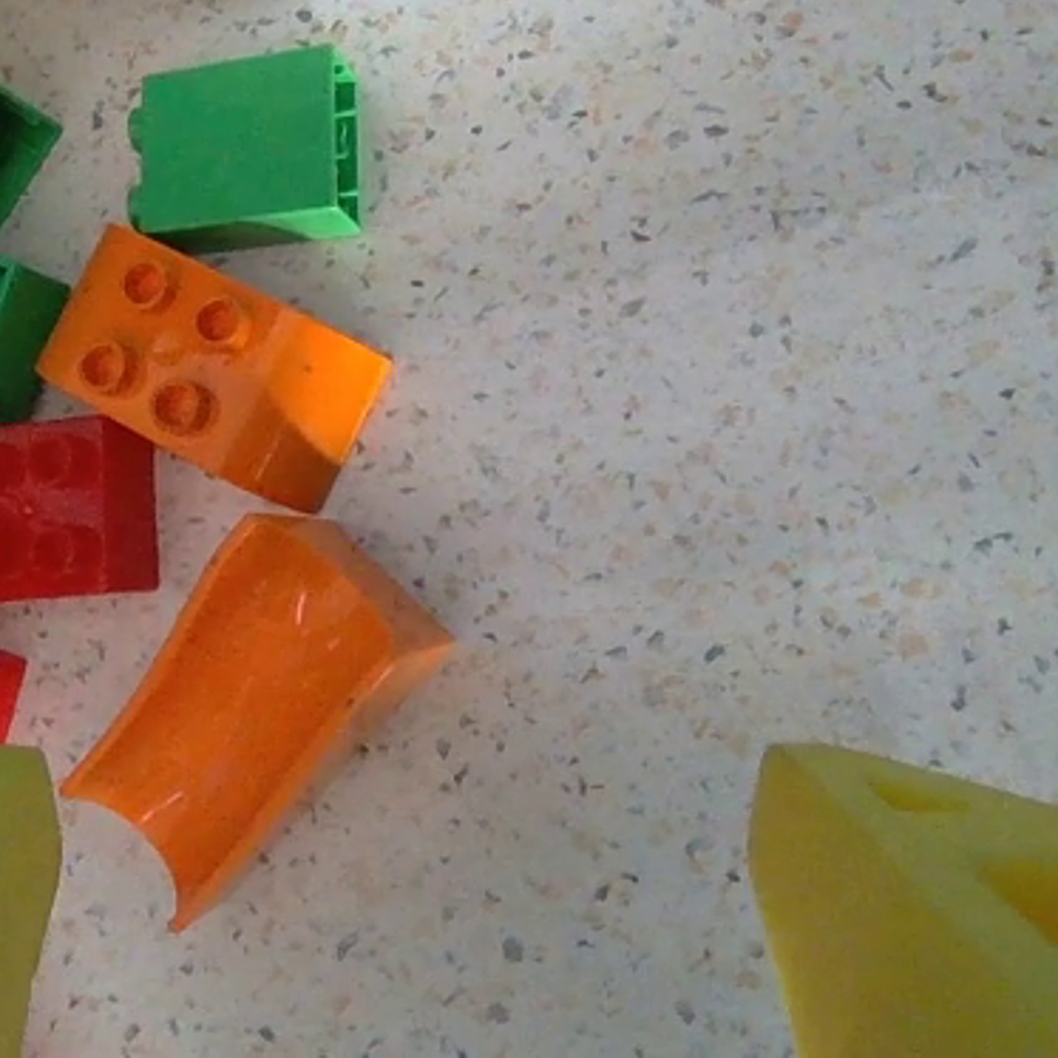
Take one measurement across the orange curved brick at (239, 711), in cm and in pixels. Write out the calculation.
Actual size ≈ 3.2 cm
Opposite edges: (166, 641), (313, 782)
Size in the image = sqrt((313 - 166)^2 + (782 - 641)^2) = 204 px
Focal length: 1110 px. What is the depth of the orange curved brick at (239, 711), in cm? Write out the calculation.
Distance from the camera = focal length * actual size / size in the image = 1110 * 3.2 / 204 = 17.4 cm
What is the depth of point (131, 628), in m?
0.209
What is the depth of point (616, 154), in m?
0.197
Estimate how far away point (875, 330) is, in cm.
18.0
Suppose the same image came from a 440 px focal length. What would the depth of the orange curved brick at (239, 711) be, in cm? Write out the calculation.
Distance from the camera = focal length * actual size / size in the image = 440 * 3.2 / 204 = 6.9 cm
